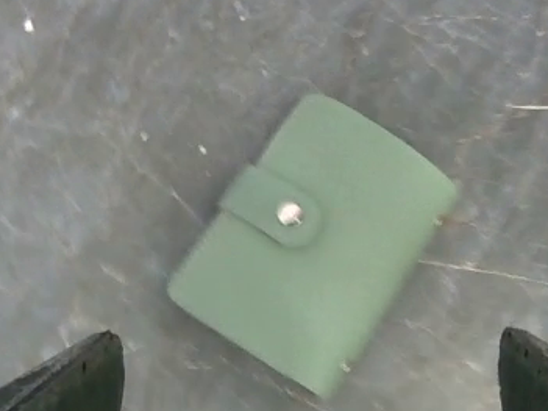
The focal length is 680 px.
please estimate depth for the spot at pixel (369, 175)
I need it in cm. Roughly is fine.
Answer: around 27 cm
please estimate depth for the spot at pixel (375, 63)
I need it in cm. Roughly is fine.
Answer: around 31 cm
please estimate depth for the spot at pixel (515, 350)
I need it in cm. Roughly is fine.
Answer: around 13 cm
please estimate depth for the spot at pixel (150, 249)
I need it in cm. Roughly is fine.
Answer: around 29 cm
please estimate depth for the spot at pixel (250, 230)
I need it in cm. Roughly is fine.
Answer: around 27 cm
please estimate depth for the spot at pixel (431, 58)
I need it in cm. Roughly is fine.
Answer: around 31 cm
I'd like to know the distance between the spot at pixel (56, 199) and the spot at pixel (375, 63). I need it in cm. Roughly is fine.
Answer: around 15 cm
